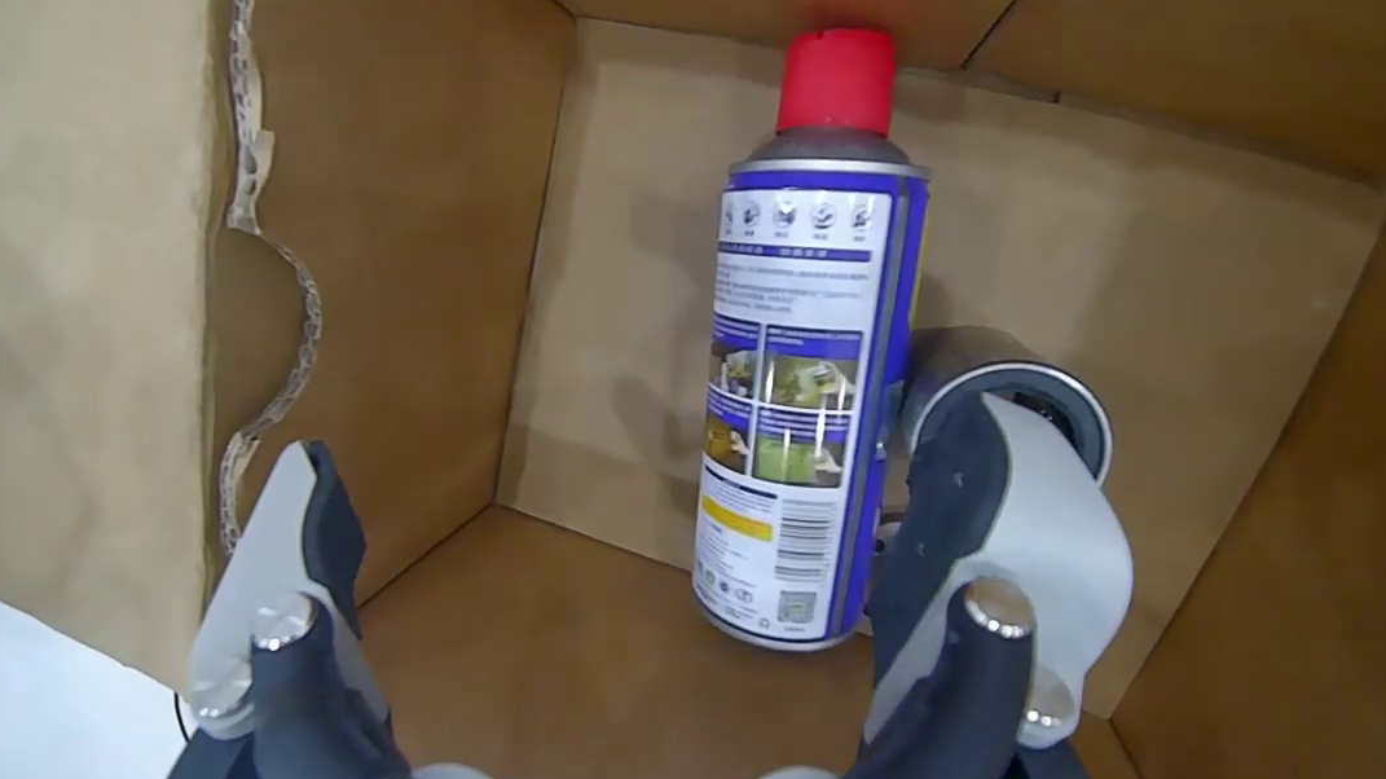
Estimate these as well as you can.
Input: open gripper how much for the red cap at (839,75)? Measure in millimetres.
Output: Roughly 32 mm.
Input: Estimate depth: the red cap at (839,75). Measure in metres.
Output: Somewhere near 0.173 m.
